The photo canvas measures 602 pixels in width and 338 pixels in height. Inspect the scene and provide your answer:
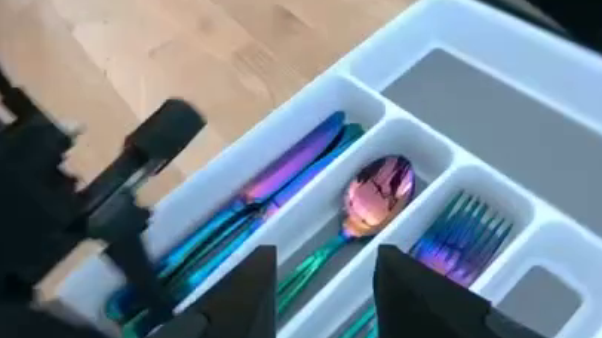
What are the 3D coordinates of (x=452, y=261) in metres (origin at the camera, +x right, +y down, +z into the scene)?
(0.095, 0.058, 0.304)

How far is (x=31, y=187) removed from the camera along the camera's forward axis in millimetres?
177

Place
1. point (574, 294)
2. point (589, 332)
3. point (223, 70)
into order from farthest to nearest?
1. point (223, 70)
2. point (574, 294)
3. point (589, 332)

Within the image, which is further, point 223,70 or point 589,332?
point 223,70

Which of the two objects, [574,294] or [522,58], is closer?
[574,294]

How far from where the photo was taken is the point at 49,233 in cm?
18.2

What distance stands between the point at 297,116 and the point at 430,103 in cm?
11.4

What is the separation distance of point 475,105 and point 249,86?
0.194 metres

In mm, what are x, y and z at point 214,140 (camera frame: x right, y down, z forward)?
(-74, -25, 409)

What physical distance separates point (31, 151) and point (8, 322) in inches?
2.64

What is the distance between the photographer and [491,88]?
402 millimetres

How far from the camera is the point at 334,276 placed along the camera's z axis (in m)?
0.324

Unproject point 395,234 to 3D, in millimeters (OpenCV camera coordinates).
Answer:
(60, 42, 309)

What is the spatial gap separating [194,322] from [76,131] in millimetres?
417

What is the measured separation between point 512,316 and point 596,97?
0.574 ft

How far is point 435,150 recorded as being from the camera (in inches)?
12.80

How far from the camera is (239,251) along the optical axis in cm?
31.6

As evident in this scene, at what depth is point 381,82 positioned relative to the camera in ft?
1.347

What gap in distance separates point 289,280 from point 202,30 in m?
0.290

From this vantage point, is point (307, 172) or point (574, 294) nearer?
point (574, 294)

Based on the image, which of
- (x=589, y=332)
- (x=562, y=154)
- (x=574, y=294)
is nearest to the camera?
(x=589, y=332)

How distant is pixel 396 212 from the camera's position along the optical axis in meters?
0.324

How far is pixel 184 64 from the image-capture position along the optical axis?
0.466m
